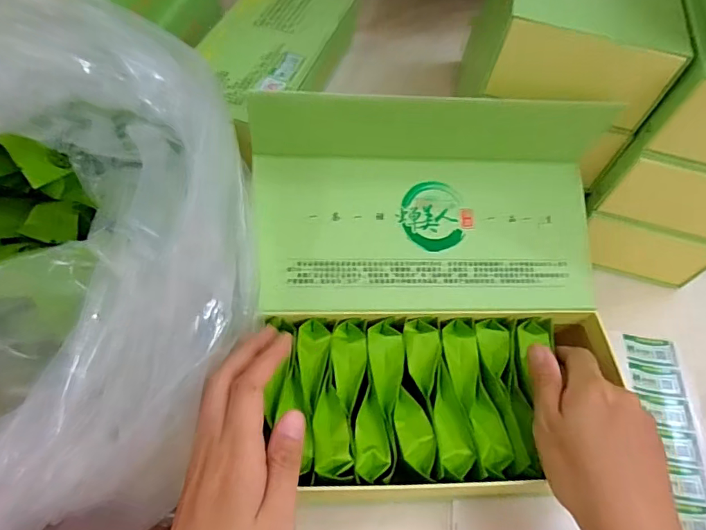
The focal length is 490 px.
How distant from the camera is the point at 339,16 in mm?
541

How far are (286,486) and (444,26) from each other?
61.9cm

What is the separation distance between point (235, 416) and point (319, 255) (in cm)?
14.1

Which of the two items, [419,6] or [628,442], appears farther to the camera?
[419,6]

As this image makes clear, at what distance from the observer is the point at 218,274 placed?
0.27 metres

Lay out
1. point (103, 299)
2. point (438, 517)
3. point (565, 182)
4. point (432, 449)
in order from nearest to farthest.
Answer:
1. point (103, 299)
2. point (432, 449)
3. point (438, 517)
4. point (565, 182)

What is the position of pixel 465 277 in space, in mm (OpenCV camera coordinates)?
(84, 9, 371)

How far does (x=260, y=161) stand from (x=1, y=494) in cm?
24.9

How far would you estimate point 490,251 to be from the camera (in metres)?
0.38

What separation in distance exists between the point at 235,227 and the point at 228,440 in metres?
0.12

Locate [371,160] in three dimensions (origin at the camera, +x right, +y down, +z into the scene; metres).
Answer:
(0.013, -0.081, 0.376)

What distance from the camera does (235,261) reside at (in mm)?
277

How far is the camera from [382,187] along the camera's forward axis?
0.37 metres

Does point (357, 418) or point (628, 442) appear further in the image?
point (357, 418)

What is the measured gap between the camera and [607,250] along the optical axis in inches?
19.29

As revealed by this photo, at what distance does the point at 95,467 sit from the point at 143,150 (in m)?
0.17

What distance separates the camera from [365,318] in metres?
0.36

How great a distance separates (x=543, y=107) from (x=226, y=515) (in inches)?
13.22

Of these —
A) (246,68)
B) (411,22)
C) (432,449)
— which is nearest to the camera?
(432,449)

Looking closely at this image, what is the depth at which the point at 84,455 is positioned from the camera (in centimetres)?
24.7

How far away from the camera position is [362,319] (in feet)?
1.19

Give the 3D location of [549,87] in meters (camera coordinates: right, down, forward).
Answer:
(0.141, -0.128, 0.358)
